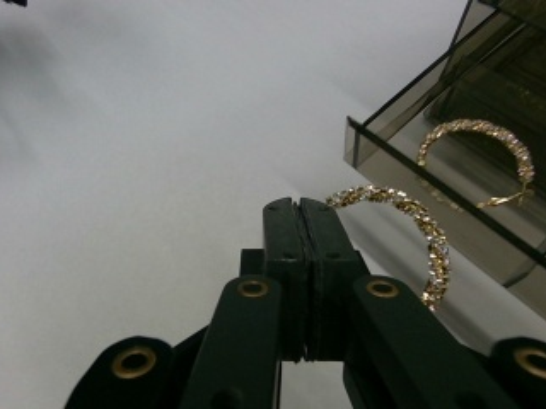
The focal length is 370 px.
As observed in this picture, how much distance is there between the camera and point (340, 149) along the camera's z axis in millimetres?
211

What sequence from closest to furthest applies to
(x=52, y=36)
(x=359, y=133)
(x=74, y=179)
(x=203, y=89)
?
(x=359, y=133)
(x=74, y=179)
(x=203, y=89)
(x=52, y=36)

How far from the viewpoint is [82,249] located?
19.1cm

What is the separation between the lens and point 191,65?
0.257m

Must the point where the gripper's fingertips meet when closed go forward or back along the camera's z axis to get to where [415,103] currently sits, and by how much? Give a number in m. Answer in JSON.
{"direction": "forward", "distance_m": 0.049}

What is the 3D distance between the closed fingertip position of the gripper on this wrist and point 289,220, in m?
0.020

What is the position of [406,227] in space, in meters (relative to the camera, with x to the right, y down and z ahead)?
(0.066, 0.011, 0.184)

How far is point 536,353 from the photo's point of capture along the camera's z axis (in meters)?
0.057

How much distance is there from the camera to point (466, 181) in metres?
0.194

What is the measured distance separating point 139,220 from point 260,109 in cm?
9.9

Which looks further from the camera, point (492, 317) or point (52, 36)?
point (52, 36)

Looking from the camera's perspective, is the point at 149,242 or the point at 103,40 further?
the point at 103,40

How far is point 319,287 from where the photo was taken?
0.077 meters

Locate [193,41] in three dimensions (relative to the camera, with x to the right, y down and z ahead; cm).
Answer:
(-5.8, -12.0, 27.0)

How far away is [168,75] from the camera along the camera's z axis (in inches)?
10.00

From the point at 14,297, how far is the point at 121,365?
0.166m

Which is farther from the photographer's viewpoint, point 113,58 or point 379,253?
point 113,58

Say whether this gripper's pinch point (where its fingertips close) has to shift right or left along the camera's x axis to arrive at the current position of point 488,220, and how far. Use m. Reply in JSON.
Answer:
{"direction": "right", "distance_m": 0.061}

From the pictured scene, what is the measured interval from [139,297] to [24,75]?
205 mm

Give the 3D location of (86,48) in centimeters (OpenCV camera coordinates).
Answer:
(-14.2, -11.9, 27.7)

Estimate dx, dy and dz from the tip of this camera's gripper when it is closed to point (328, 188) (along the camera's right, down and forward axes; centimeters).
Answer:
(2.3, -1.5, 8.6)

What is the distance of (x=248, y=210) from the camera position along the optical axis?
7.70 inches

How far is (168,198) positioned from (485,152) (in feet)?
0.564

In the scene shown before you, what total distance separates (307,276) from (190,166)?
150 mm

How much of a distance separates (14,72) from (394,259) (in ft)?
0.969

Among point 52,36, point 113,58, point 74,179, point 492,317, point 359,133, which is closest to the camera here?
point 359,133

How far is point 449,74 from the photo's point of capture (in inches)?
6.82
